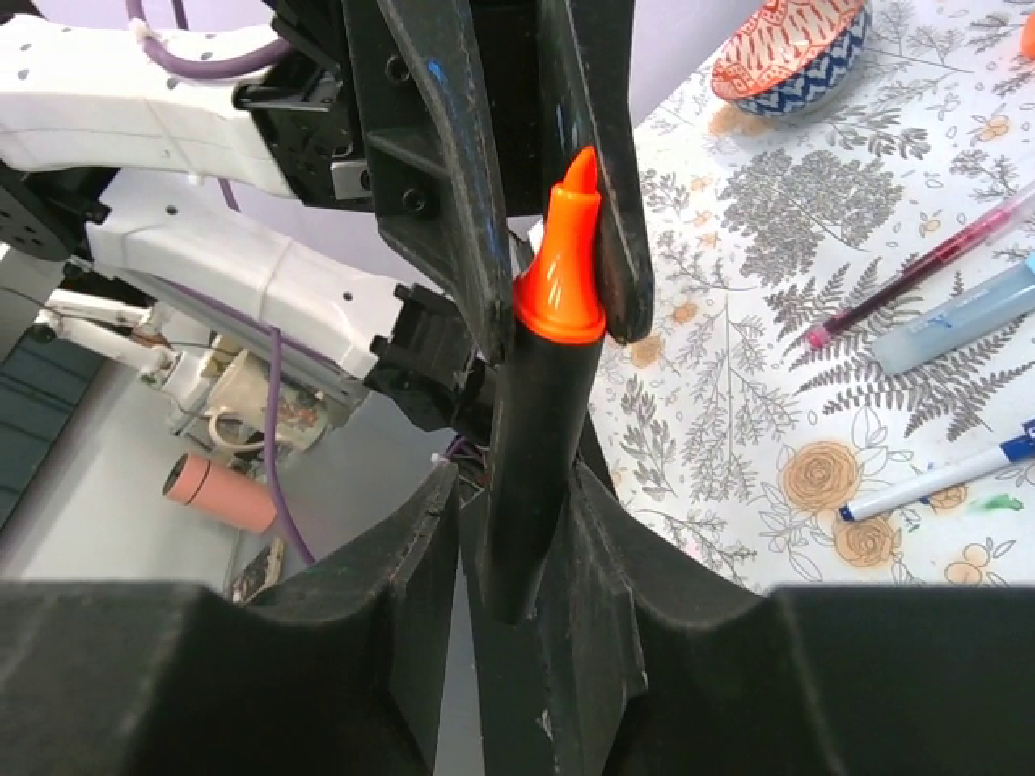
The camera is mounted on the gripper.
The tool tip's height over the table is 21.5 centimeters.
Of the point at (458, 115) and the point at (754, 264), the point at (754, 264) is lower.
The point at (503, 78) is 26.1 centimeters above the table.
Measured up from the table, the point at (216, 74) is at 31.6 centimeters.
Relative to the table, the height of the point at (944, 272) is 0.0 centimeters.
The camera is 30.3 centimeters above the table.
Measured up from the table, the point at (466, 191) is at 27.0 centimeters.
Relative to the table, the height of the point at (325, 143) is 27.0 centimeters.
